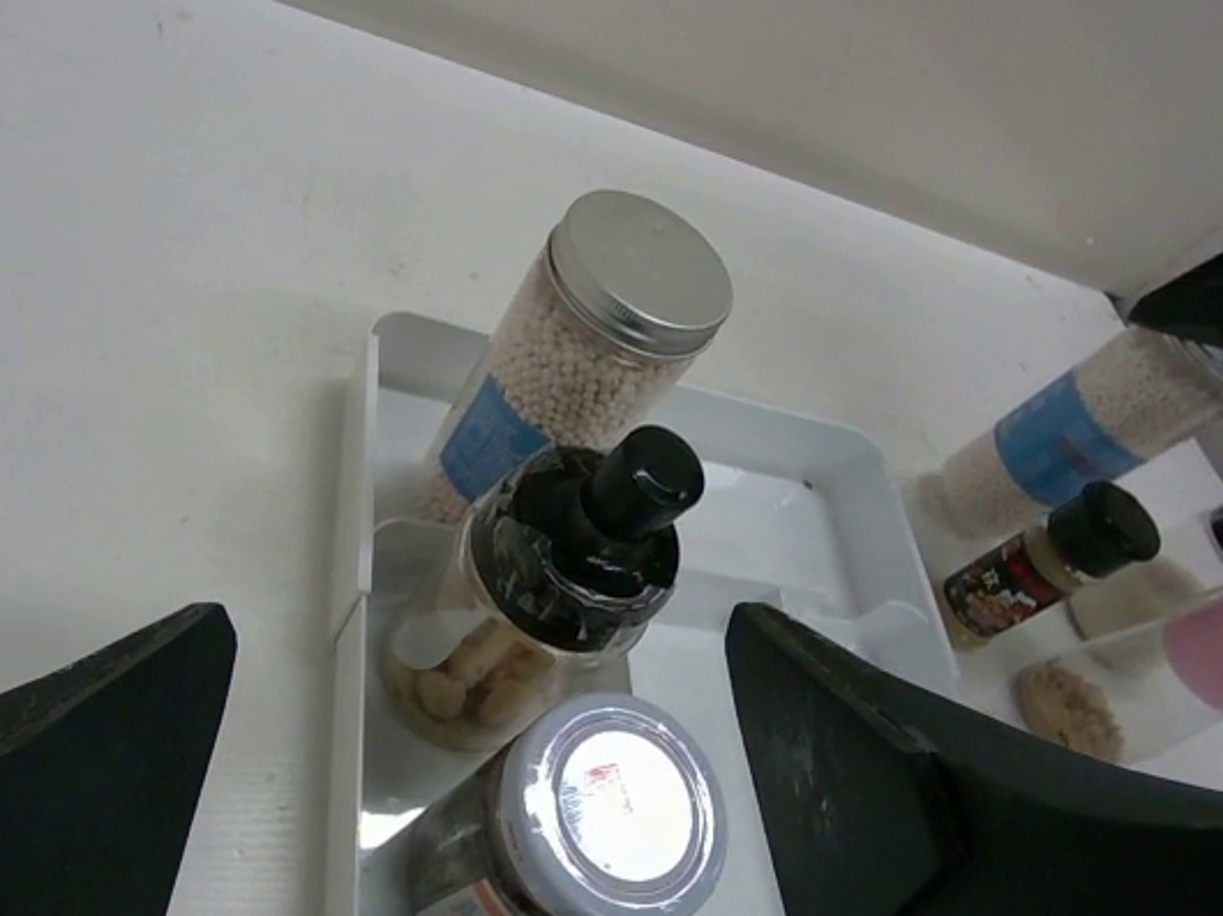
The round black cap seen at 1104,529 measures 42 mm across.
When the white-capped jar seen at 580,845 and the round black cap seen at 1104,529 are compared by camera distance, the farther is the round black cap.
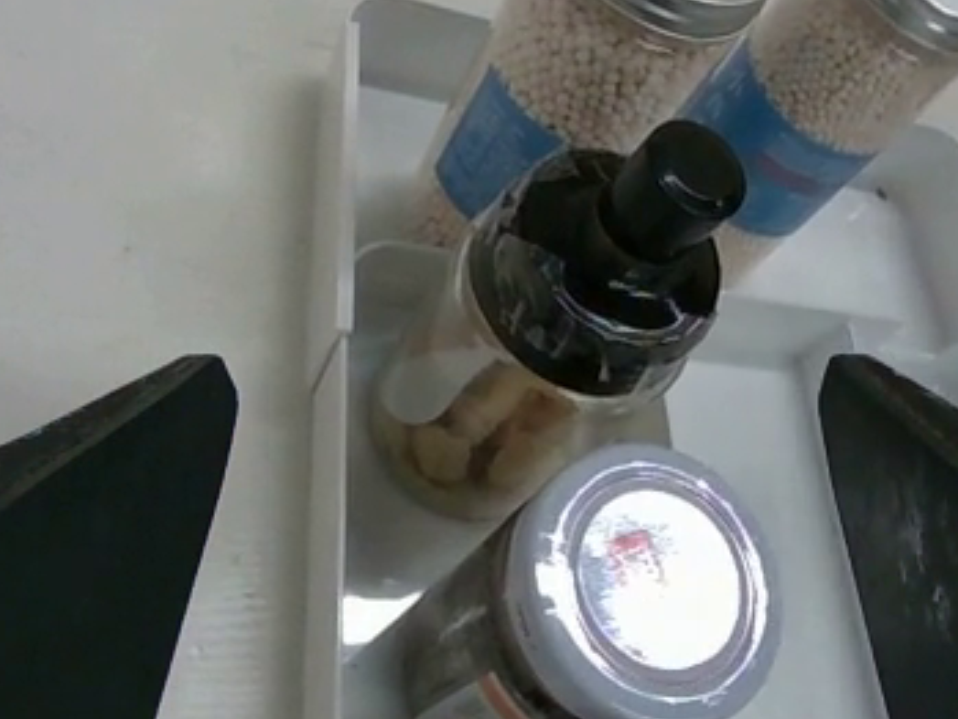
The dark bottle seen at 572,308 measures 59 mm across.
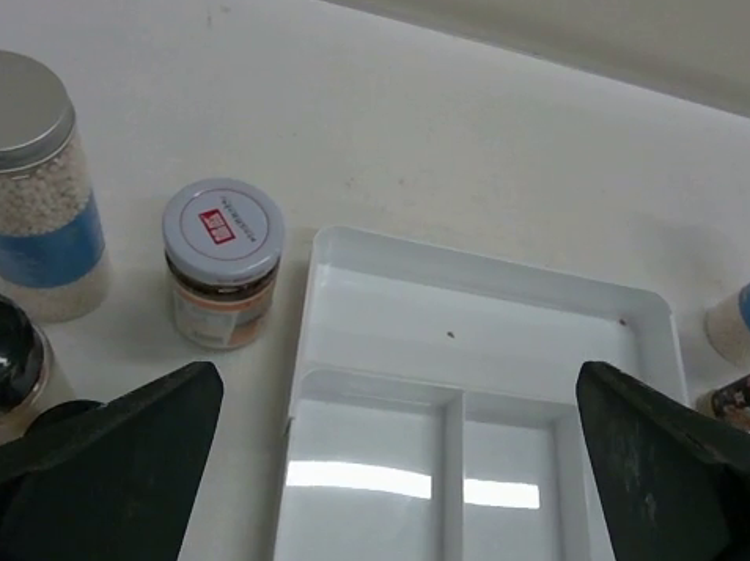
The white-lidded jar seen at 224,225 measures 56 mm across.
